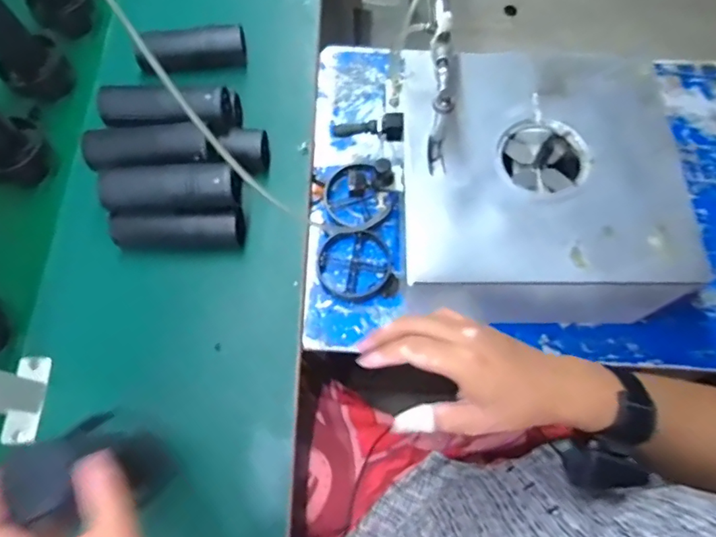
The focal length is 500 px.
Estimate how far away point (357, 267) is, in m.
0.66
